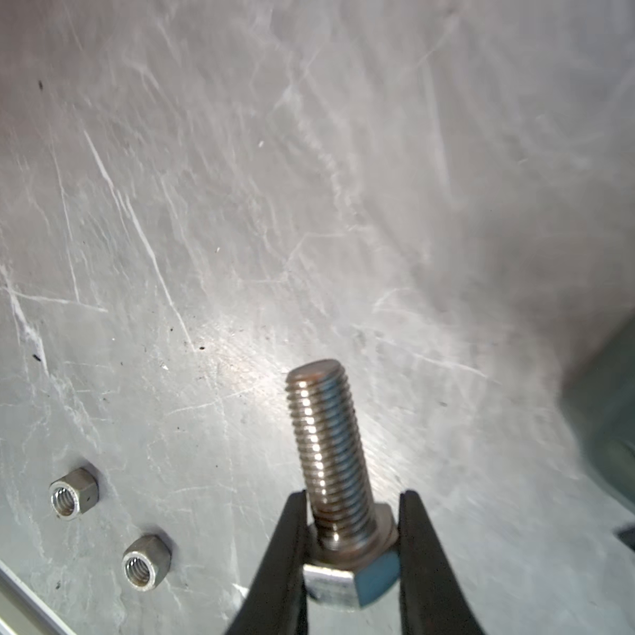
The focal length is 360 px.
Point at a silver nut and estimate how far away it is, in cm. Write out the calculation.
Pixel: (72, 490)
Edges: (52, 506), (96, 482)
Size in pixels = √((96 - 52)² + (506 - 482)²) = 50 px
True size ≈ 2.9 cm
Distance = focal length × true size / size in pixels = 360 × 2.9 / 50 = 20.9 cm
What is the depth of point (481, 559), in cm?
16.7
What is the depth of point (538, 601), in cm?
16.3
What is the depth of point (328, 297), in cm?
16.8
